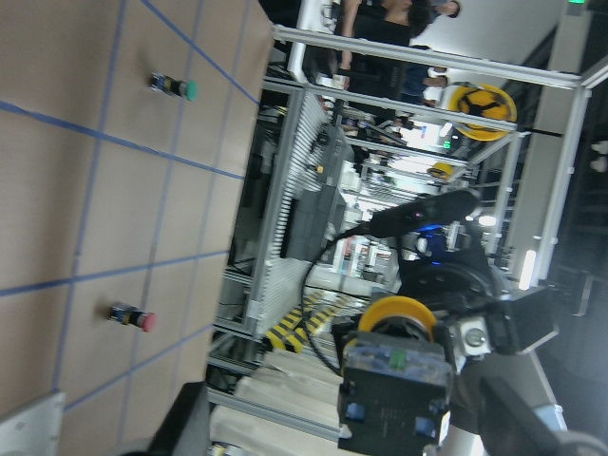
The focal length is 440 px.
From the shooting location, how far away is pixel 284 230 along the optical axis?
85.91 inches

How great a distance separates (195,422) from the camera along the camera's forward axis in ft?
0.421

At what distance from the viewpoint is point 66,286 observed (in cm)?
72.0

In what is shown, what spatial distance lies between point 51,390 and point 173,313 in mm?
414

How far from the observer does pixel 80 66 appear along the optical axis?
0.636 meters

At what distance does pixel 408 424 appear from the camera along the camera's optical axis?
22.1 cm

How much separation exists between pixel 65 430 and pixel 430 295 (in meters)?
0.783

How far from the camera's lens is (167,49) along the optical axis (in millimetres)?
841

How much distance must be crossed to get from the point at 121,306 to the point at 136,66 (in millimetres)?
454

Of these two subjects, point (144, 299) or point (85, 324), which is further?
point (144, 299)

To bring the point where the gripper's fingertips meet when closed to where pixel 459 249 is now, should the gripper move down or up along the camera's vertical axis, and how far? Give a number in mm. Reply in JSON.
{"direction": "up", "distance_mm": 42}

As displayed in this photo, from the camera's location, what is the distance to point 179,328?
3.919ft

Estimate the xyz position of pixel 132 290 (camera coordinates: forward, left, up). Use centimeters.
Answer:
(92.0, 36.3, -12.6)

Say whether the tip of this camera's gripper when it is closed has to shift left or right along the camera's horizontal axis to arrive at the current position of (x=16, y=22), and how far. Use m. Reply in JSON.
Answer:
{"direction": "left", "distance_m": 0.357}

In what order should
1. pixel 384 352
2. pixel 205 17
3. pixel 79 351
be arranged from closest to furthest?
pixel 384 352, pixel 79 351, pixel 205 17

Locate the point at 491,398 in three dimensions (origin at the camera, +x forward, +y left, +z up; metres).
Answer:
(0.135, -0.057, -0.052)

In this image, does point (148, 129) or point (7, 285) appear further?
point (148, 129)

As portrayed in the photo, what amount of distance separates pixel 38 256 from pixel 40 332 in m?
0.128

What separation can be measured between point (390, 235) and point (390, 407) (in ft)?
0.527

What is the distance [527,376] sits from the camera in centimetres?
40.4

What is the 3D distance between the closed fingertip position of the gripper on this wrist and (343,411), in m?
0.081

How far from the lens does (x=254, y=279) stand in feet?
6.667

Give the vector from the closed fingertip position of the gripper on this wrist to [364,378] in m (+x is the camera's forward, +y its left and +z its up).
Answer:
(0.063, -0.017, -0.018)

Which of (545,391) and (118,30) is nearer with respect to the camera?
(545,391)

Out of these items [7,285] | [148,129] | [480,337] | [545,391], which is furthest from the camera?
[148,129]

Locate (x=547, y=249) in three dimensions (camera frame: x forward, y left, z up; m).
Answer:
(1.421, -0.778, -0.063)

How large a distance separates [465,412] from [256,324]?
1.604 m
